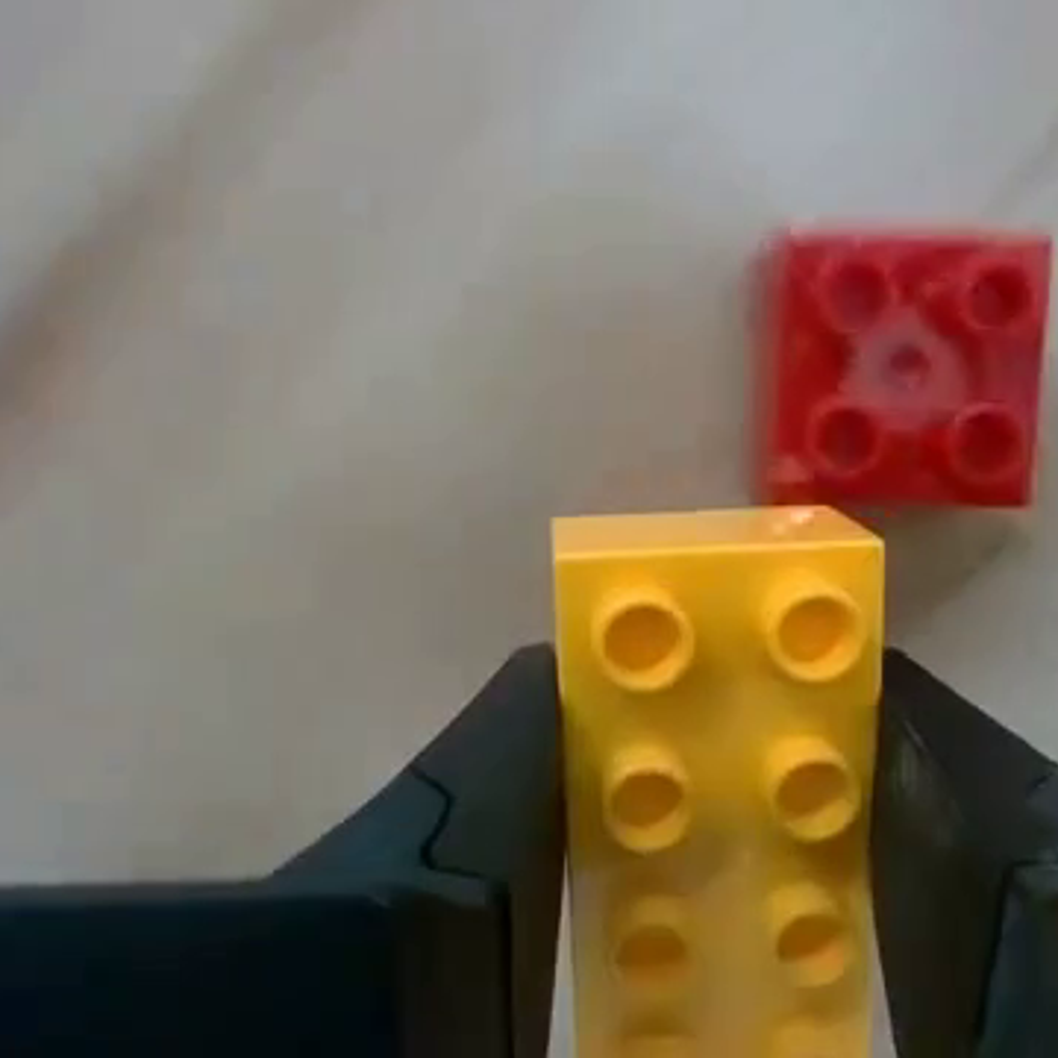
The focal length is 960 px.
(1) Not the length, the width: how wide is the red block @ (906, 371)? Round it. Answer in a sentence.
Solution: It measures about 0.03m.
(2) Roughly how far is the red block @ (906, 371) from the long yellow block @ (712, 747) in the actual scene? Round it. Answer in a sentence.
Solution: I'd say 0.05m.
